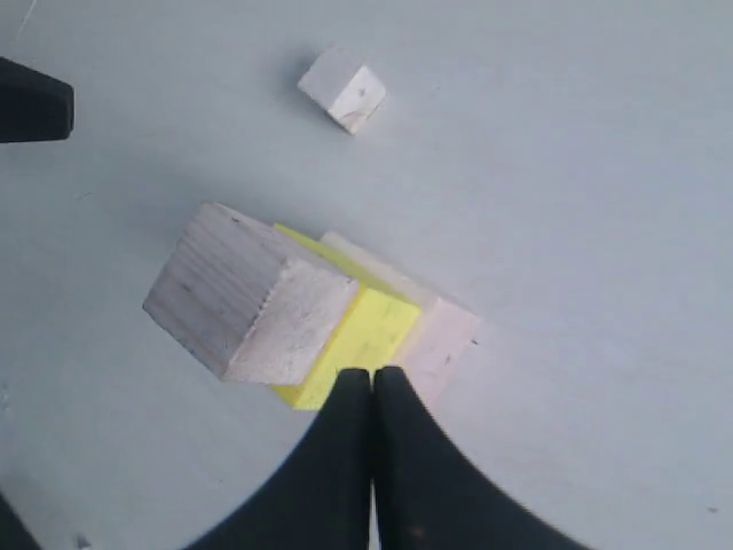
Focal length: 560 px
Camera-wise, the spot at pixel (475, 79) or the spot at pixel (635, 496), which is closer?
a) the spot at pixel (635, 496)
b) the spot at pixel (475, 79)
a

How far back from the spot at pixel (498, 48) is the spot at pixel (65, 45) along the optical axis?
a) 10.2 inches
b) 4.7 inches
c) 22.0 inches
a

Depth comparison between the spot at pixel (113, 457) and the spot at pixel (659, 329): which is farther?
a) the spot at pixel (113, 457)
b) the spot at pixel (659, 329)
a

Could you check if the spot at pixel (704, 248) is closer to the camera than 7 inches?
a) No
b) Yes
a

